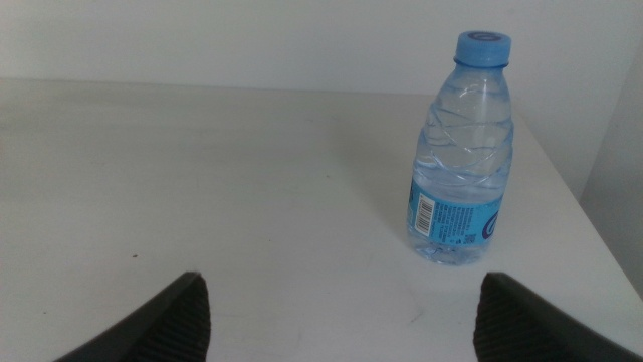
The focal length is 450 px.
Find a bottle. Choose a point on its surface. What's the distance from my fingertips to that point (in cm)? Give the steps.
Where the fingertips would meet: at (346, 301), depth ≈ 11.9 cm
Bottle: at (465, 149), depth ≈ 29.4 cm
Forward = object depth - fingertip depth = 29.4 - 11.9 = 17.5 cm
Right of the fingertips ≈ 8.6 cm
Down from the fingertips ≈ -5.2 cm
Total distance = √(forward² + right² + down²) = √(17.5² + 8.6² + (-5.2)²) = 20.2 cm
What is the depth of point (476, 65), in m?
0.271
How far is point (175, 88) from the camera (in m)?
0.627
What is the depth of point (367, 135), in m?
0.526
